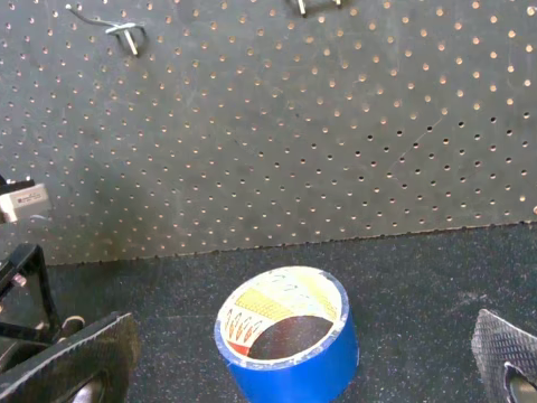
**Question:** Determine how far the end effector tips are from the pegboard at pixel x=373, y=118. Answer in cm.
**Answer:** 25.1

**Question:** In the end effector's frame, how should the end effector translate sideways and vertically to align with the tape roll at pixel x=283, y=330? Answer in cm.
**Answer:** left by 2.0, then down by 15.0

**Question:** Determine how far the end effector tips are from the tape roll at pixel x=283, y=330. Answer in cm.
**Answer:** 20.2

